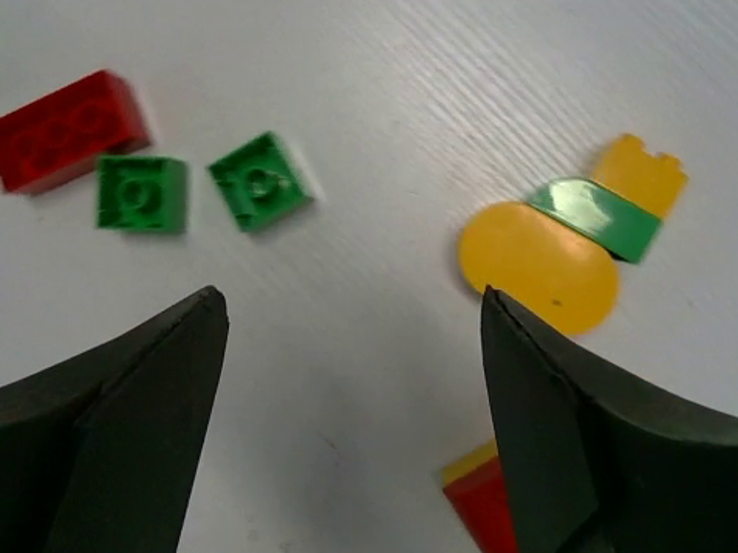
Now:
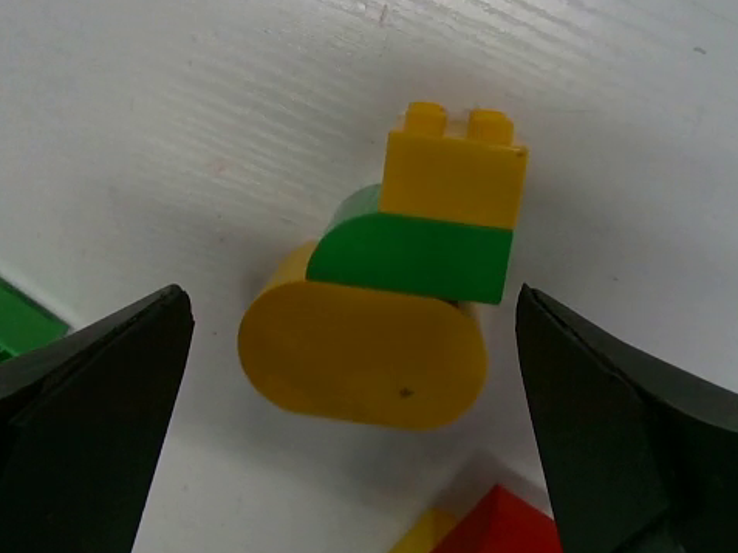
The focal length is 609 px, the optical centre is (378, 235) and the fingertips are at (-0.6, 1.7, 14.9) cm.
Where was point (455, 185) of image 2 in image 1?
[638, 180]
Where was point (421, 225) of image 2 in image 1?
[609, 196]
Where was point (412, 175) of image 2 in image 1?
[614, 166]
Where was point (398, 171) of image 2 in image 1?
[607, 160]
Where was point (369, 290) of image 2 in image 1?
[561, 225]
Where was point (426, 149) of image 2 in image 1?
[627, 154]
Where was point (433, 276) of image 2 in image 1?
[604, 231]
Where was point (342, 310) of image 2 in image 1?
[539, 232]
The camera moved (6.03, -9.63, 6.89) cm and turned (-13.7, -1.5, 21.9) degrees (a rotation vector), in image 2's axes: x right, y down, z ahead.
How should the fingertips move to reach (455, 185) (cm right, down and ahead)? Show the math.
Same point in image 1: (638, 180)
Lens distortion: small
With the camera's turn undone = (638, 180) rotated by (13.7, 1.5, -21.9) degrees = (605, -78)
Parallax in y = -78 − 185 = -263 px
Pixels from centre = -78 − 235 = -313 px
Depth = (focal length × move down − pixels from centre × move ahead) / parallax = (609 × (-9.63) − (-313) × 6.89) / (-263) = (-5864.67 − (-2156.57)) / (-263) = -3708.1 / (-263) = 14.1 cm
Right of the camera = (x − centre x) × depth / focal length = (455 − 378) × 14.1 / 609 = 1.8 cm
Down from the camera = (y − centre y) × depth / focal length = (185 − 235) × 14.1 / 609 = -1.2 cm
From the fingertips = (right, down, depth) − fingertips = (1.8, -1.2, 14.1) − (-0.6, 1.7, 14.9) = (2.4, -2.9, -0.8) cm
Between the fingers? no
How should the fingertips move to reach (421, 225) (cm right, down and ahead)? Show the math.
Same point in image 1: (609, 196)
Lens distortion: small
With the camera's turn undone = (609, 196) rotated by (13.7, 1.5, -21.9) degrees = (580, -48)
Parallax in y = -48 − 225 = -273 px
Pixels from centre = -48 − 235 = -283 px
Depth = (focal length × move down − pixels from centre × move ahead) / parallax = (609 × (-9.63) − (-283) × 6.89) / (-273) = (-5864.67 − (-1949.87)) / (-273) = -3914.8 / (-273) = 14.3 cm
Right of the camera = (x − centre x) × depth / focal length = (421 − 378) × 14.3 / 609 = 1.0 cm
Down from the camera = (y − centre y) × depth / focal length = (225 − 235) × 14.3 / 609 = -0.2 cm
From the fingertips = (right, down, depth) − fingertips = (1.0, -0.2, 14.3) − (-0.6, 1.7, 14.9) = (1.6, -1.9, -0.6) cm
Between the fingers? maybe
